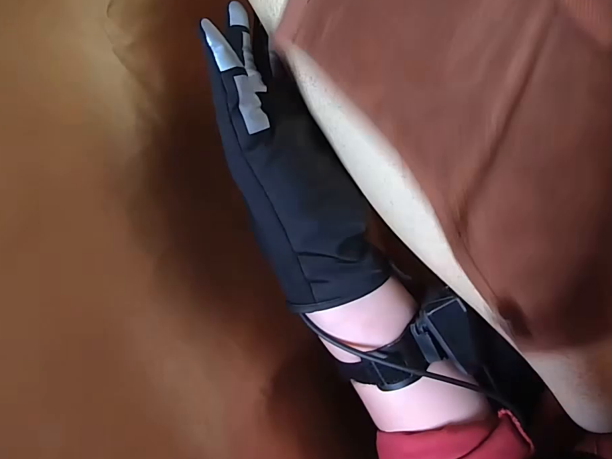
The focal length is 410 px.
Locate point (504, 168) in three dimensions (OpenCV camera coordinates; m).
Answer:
(0.096, -0.029, 0.182)

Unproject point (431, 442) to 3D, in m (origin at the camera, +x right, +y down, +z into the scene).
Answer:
(0.083, 0.161, 0.267)

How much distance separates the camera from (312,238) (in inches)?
9.30

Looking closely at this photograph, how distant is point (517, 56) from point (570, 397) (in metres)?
0.219

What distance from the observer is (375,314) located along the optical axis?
0.865ft

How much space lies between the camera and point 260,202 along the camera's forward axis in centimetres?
23.0

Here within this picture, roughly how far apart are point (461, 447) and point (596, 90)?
0.257 metres

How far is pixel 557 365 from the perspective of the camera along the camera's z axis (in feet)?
0.672

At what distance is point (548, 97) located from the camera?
16.4cm

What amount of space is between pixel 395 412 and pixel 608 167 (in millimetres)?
222

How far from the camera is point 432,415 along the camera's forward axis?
0.901ft

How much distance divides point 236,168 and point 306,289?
0.275ft

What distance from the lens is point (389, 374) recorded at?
0.265 m

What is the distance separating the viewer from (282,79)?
0.275 metres

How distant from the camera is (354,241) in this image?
250 mm

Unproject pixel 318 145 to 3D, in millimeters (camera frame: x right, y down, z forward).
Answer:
(7, -53, 255)
